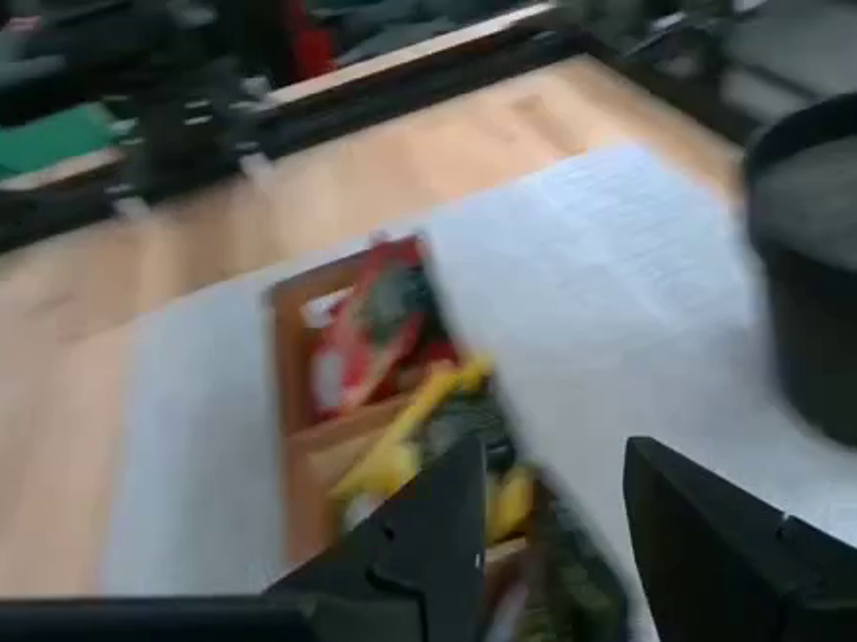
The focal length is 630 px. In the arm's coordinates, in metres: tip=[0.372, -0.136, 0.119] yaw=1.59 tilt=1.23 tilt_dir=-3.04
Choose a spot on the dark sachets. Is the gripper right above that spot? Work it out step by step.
Dark sachets: at (551, 598)
Where the gripper would land: (596, 591)
Error right in the image ≈ -0.011 m
Error up in the image ≈ 0.003 m
Image right, in the arm's axes = (cos(yaw), sin(yaw)) = (cos(1.59), sin(1.59)) = (-0.019, 1.000)
Image up, in the arm's axes = (-sin(yaw), cos(yaw)) = (-1.000, -0.019)
Move = error right × image right + error up × image up = -0.011 × (-0.019, 1.000) + 0.003 × (-1.000, -0.019) = (-0.003, -0.011) m
Goal = tip + move = (0.372, -0.136) + (-0.003, -0.011) = (0.369, -0.147) m
Length of the move = √((-0.003)² + (-0.011)²) = 0.011 m
Lined up (within 0.02 m)? 0.011 < 0.02, so yes
